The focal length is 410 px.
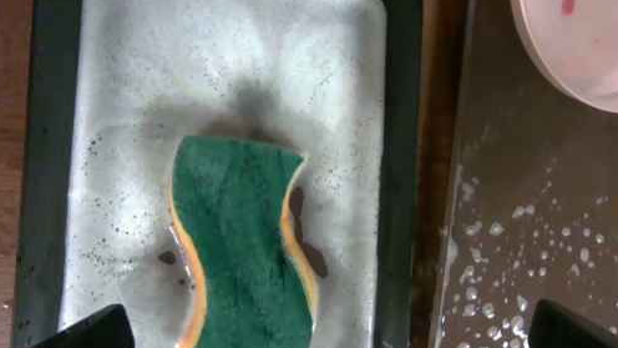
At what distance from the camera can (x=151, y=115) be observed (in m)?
0.232

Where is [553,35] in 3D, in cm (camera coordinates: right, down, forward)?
(17.8, -10.1, 28.3)

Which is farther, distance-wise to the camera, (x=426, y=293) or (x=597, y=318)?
(x=597, y=318)

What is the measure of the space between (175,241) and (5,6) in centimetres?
15.0

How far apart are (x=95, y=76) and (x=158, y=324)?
14.0 cm

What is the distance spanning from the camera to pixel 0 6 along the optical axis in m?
0.221

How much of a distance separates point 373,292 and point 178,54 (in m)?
0.184

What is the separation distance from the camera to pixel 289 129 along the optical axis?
247 mm

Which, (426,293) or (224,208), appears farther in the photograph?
(426,293)

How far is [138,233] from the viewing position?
8.97 inches

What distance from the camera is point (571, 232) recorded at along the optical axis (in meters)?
0.286

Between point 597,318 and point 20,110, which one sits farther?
point 597,318

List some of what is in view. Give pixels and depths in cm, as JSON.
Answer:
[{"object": "grey tray", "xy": [233, 69], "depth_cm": 24.2}]

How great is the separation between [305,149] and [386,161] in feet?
0.175

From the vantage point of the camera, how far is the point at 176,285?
0.756 feet

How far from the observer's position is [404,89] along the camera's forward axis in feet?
0.863

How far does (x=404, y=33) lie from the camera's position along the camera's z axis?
0.264 m

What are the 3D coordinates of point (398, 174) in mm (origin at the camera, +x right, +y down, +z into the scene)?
(58, 0, 260)
